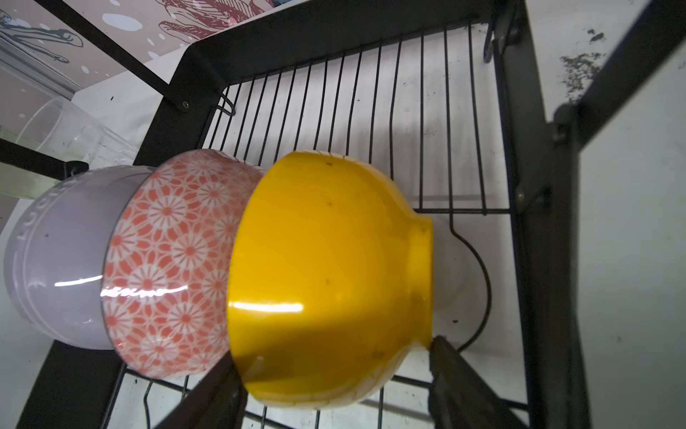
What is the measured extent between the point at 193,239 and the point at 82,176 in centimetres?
10.8

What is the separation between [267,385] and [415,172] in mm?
153

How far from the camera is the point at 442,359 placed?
3.24 inches

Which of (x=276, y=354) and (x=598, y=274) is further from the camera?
(x=598, y=274)

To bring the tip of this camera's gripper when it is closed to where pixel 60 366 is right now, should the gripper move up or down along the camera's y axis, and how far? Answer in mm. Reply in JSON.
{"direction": "down", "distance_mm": 48}

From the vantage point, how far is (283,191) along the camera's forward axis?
8.6 centimetres

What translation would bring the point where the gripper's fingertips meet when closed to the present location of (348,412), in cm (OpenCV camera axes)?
(0.5, 6.8, 5.7)

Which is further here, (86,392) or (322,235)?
(86,392)

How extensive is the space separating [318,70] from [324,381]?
257 mm

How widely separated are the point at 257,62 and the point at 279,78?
0.026 m

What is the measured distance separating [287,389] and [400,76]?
0.226 meters

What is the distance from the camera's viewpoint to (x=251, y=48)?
0.235m

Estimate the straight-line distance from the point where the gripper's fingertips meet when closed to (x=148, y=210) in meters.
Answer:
0.091

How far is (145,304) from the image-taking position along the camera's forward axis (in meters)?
0.090

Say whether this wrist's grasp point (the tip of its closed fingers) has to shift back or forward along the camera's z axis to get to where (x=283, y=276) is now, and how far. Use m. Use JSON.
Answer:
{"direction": "back", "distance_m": 0.018}

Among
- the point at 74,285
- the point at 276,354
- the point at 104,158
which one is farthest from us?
the point at 104,158

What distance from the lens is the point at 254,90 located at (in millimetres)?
288

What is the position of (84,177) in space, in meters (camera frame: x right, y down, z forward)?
(-0.149, -0.018, 0.138)

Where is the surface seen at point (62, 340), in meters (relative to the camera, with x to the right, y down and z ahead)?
(-0.140, 0.061, 0.120)

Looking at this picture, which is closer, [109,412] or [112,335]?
[112,335]

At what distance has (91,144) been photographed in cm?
27.7

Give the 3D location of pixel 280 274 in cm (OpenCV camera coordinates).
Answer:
(-1.9, 1.9, 7.6)

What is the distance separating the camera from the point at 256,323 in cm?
7.5

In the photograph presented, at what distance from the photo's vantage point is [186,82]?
239 mm

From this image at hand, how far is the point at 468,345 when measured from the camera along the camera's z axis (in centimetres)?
14.0

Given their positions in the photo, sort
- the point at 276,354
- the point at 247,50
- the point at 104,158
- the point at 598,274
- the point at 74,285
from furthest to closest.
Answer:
the point at 104,158, the point at 247,50, the point at 598,274, the point at 74,285, the point at 276,354
